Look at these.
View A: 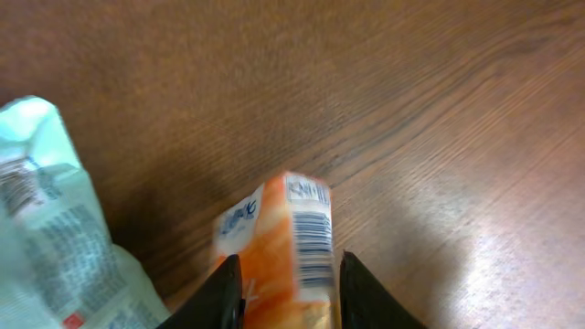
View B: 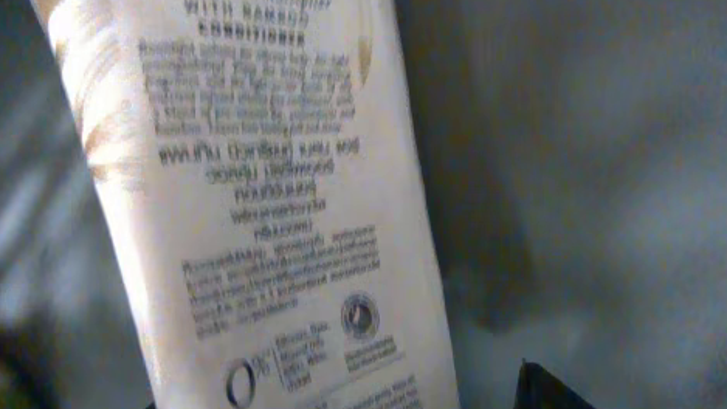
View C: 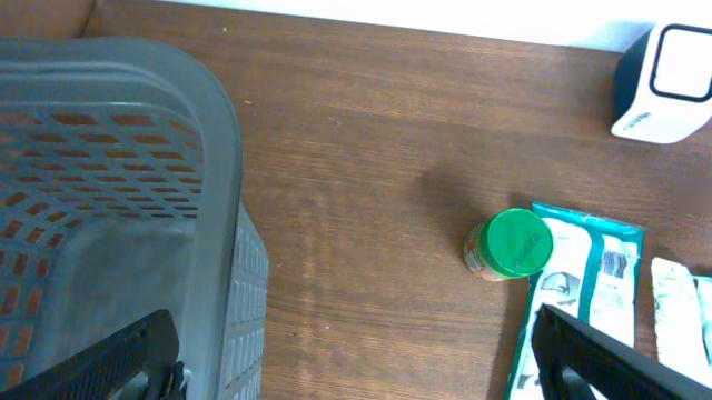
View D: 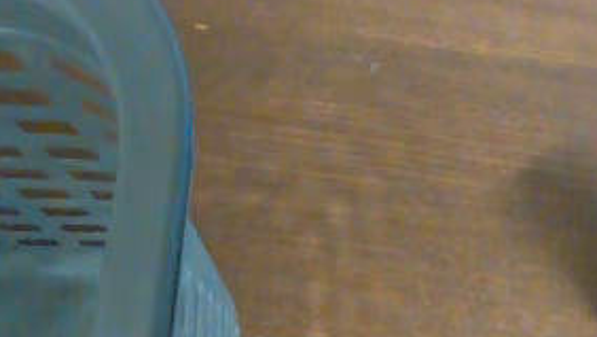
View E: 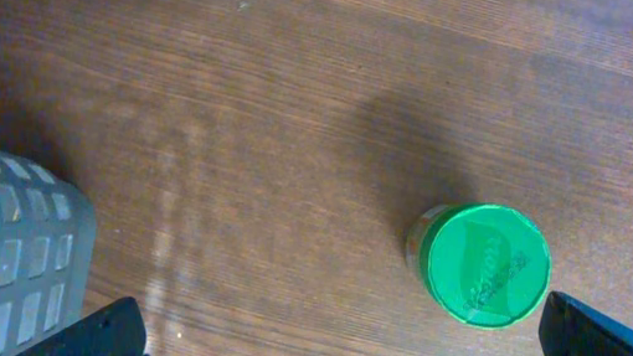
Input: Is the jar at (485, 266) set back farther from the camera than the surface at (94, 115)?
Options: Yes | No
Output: No
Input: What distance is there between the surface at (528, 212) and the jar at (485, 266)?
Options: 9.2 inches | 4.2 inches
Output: 4.2 inches
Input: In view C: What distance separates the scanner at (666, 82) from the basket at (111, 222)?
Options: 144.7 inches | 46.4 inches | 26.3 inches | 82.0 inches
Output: 26.3 inches
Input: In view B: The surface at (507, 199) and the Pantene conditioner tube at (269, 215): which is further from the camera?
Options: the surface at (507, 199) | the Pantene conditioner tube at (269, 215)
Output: the surface at (507, 199)
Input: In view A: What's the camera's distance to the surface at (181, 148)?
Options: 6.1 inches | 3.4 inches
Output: 6.1 inches
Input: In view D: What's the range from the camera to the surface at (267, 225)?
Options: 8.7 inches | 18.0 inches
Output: 18.0 inches
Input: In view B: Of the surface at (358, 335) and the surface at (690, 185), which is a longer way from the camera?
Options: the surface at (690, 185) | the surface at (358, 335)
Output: the surface at (690, 185)
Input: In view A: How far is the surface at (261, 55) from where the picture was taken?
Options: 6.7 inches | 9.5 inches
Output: 6.7 inches
